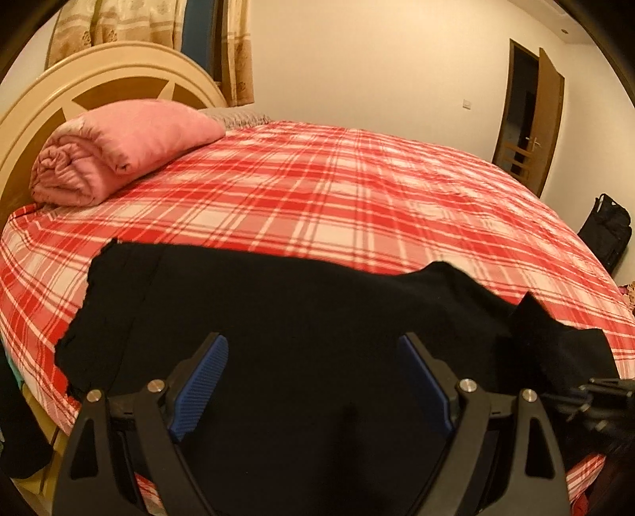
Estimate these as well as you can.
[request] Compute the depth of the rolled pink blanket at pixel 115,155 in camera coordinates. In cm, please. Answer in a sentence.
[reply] In camera coordinates, the rolled pink blanket at pixel 115,155 has a depth of 30.2 cm.
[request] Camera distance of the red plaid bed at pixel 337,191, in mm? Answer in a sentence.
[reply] In this image, the depth of the red plaid bed at pixel 337,191 is roughly 392 mm.
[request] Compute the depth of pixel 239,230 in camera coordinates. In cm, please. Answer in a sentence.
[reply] In this image, the depth of pixel 239,230 is roughly 27.5 cm.
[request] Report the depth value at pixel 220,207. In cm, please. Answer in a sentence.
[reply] Pixel 220,207 sits 32.0 cm from the camera.
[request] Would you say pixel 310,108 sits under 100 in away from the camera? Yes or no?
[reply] Yes.
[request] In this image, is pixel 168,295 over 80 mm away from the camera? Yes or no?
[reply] Yes.
